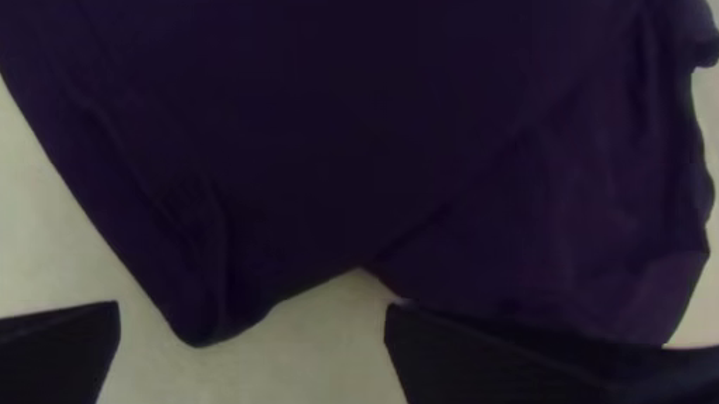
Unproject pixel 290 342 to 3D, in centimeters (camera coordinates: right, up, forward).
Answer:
(-2.6, -5.6, 18.8)

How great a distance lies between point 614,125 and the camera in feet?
0.915

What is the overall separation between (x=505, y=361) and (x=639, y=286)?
0.245 m

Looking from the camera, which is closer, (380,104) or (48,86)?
(48,86)

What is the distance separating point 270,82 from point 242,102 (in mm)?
15

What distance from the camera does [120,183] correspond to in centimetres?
16.7

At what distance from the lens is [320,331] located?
0.194m

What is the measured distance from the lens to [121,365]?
0.523 ft

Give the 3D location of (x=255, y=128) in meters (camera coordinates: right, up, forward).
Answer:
(-0.040, 0.028, 0.182)

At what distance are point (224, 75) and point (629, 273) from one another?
9.79 inches

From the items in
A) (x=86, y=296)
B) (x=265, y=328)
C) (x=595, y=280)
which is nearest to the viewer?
(x=86, y=296)

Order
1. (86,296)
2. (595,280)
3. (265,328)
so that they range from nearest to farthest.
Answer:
(86,296) → (265,328) → (595,280)

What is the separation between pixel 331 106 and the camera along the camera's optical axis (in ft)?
0.642

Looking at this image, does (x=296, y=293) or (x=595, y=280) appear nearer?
(x=296, y=293)

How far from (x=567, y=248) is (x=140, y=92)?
21.5cm

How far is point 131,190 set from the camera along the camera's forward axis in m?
0.168

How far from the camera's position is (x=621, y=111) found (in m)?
0.287

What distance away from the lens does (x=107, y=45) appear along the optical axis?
0.172 meters

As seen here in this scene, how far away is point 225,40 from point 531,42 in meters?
0.168

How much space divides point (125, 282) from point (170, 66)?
87 millimetres

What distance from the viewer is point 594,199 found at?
25.1 centimetres

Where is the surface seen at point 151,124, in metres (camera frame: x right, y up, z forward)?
(-0.079, 0.030, 0.173)

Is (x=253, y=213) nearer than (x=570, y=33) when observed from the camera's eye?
Yes
